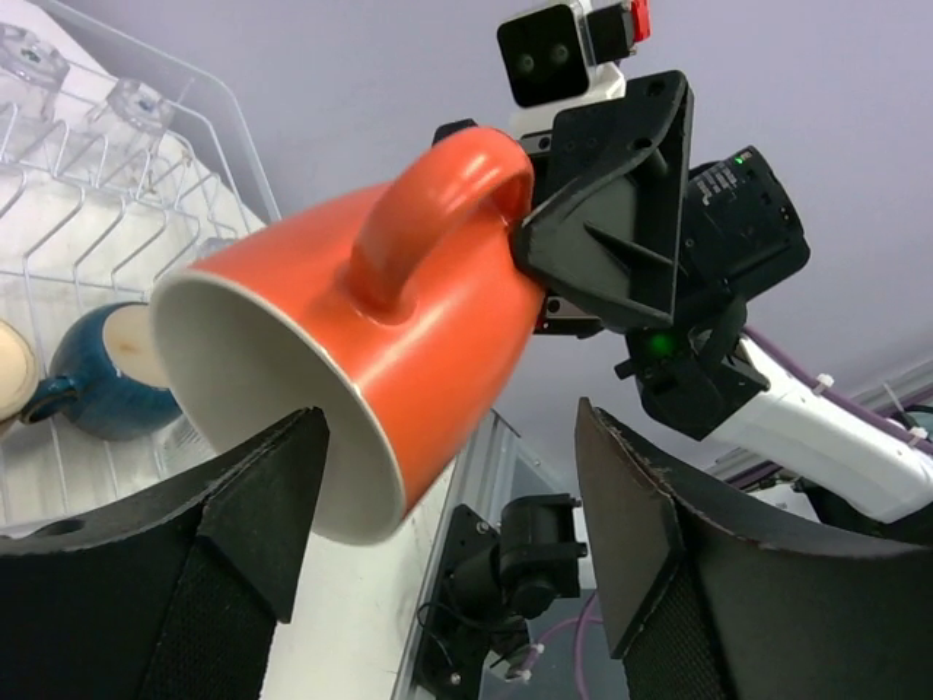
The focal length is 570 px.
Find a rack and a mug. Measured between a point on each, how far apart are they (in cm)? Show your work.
Rack: pixel (89, 239), depth ≈ 46.6 cm
Mug: pixel (105, 382), depth ≈ 33.4 cm
Difference across the image ≈ 15.0 cm
Depth difference = 46.6 − 33.4 = 13.2 cm
Total distance = √(difference across the image² + depth difference²) = √(15.0² + 13.2²) = 20.0 cm
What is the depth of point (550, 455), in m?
0.835
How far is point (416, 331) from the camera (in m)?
0.143
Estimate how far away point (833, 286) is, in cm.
64.3
